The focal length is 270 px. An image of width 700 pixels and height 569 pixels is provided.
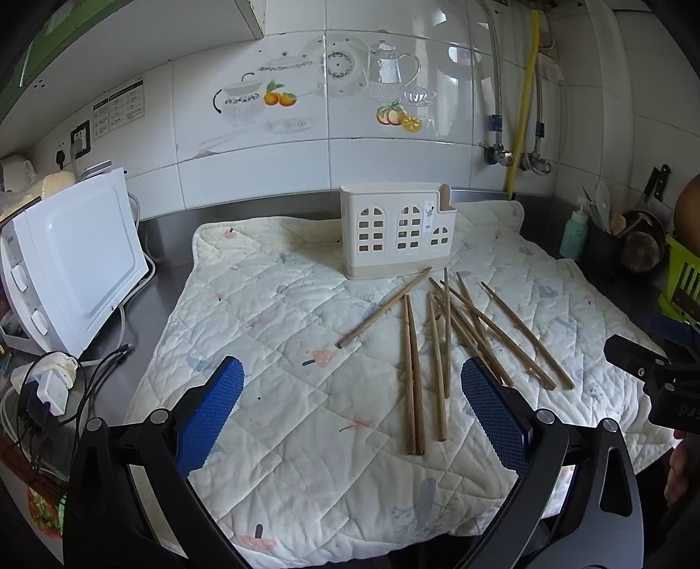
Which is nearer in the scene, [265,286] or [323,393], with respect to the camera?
[323,393]

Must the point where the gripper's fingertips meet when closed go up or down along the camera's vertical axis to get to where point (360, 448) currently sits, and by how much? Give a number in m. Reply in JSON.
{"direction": "down", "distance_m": 0.104}

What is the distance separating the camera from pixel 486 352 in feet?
0.903

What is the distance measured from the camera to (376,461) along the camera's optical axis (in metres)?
0.184

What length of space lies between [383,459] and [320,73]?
1.987ft

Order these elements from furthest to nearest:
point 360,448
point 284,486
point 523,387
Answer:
1. point 523,387
2. point 360,448
3. point 284,486

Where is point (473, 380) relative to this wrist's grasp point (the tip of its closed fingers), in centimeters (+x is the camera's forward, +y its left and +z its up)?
(-3.4, -4.9, -0.5)

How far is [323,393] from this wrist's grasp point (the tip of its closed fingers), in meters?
0.141

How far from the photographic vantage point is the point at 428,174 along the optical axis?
0.553 meters

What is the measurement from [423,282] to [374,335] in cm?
15.0

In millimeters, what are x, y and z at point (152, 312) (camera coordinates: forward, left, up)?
(381, 355, -52)

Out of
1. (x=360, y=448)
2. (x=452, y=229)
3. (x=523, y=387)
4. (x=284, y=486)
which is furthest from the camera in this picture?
(x=452, y=229)

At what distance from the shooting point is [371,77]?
0.427 metres

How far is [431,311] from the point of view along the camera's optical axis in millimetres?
351

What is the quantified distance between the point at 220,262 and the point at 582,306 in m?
0.688

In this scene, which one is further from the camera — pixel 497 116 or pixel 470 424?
pixel 497 116

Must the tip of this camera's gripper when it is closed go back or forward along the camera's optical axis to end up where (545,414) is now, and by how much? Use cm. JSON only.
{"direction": "back", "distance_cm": 7.0}

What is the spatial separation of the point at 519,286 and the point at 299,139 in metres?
0.497

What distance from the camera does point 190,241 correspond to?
52.2cm

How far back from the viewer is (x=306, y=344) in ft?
1.010

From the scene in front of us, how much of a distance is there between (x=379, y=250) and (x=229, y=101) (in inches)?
16.62

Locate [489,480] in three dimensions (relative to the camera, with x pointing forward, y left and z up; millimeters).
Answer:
(154, -111, -161)

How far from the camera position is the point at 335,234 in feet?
1.791

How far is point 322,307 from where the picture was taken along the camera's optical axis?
37.2 cm

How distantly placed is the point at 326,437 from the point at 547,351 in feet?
0.902

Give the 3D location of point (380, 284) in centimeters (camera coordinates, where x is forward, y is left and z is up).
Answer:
(41.8, -4.3, -0.2)

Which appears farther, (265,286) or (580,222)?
(580,222)
